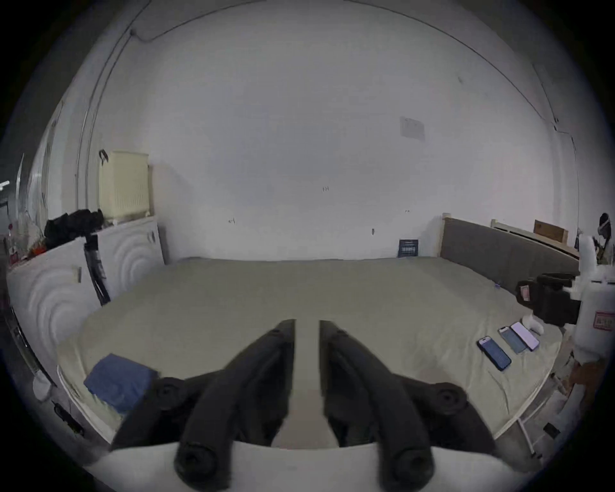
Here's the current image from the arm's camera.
How much is the distance from the surface at (375, 313) to the surface at (451, 243)? Use a full sentence.
=> The vector from the surface at (375, 313) to the surface at (451, 243) has a length of 92.8 centimetres.
How far is the surface at (375, 313) from where the picture was taken? Use a full sentence.
=> The camera is separated from the surface at (375, 313) by 59.4 centimetres.
The surface at (427, 284) nearer to the lens than the surface at (318, 128)?
=> yes
The surface at (451, 243) is less than 160 centimetres from camera, true?
=> yes
If I'm looking through this camera, how far away is the surface at (323, 221)? Use a full sentence.
=> By my estimate, the surface at (323, 221) is 117.4 centimetres from the camera.
Quick one: depth of the surface at (183, 241)? Use a full sentence.
=> The surface at (183, 241) lies at roughly 117.4 centimetres from the camera.
At what distance from the camera does the surface at (324, 261) appear? Use a full sentence.
=> The distance between the camera and the surface at (324, 261) comes out to 114.8 centimetres.
